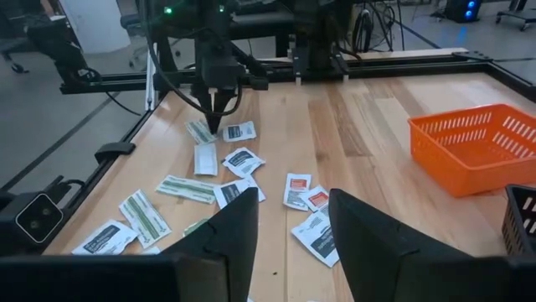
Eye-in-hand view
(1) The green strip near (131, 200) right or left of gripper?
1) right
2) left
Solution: 2
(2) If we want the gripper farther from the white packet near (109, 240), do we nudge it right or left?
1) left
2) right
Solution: 2
